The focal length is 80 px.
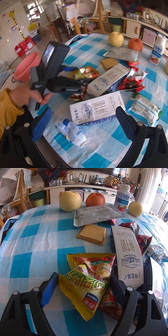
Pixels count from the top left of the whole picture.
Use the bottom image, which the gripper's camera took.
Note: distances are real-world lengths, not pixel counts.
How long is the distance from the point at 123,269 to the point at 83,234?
0.11 metres

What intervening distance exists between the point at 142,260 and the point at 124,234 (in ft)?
0.22

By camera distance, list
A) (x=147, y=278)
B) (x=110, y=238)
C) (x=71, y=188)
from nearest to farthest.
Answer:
(x=147, y=278), (x=110, y=238), (x=71, y=188)

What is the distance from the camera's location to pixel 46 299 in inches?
2.58

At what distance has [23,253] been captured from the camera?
0.14 meters

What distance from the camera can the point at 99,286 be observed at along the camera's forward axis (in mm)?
85

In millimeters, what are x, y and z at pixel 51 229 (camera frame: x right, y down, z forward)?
(-84, -58, 187)

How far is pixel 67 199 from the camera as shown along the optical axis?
7.98 inches

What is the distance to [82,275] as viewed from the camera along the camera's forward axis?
91mm

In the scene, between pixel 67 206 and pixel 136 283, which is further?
pixel 67 206

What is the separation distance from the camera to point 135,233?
15.8 cm

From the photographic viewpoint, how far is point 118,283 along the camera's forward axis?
0.269 ft

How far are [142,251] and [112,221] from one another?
117 millimetres

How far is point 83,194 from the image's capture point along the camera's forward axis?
40.58 inches

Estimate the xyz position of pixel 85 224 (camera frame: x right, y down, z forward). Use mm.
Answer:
(3, -67, 185)

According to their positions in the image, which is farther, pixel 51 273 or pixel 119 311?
pixel 51 273

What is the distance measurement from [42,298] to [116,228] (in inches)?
7.10

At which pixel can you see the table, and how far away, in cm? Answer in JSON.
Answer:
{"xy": [35, 240], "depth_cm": 16.2}
